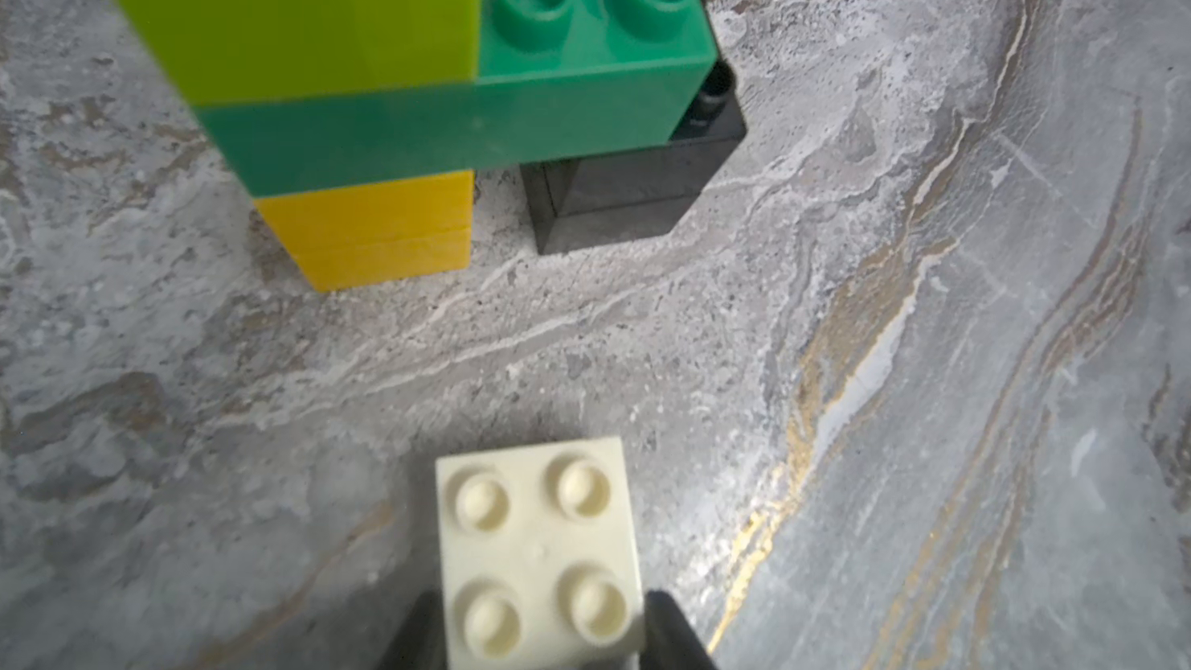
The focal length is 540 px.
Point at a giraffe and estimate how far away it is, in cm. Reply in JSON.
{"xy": [333, 6], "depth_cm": 4.8}
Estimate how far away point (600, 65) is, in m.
0.07
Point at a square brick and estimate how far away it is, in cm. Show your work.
Location: (537, 558)
Endpoints: (440, 573), (636, 549)
Apparent span = √((636 − 440)² + (573 − 549)²) = 197 px
True span ≈ 3.2 cm
Depth = focal length × true span / apparent span = 540 × 3.2 / 197 = 8.8 cm
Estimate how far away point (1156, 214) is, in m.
0.16
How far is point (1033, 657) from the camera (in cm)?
11.8
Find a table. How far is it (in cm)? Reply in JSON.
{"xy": [38, 448], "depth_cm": 9.3}
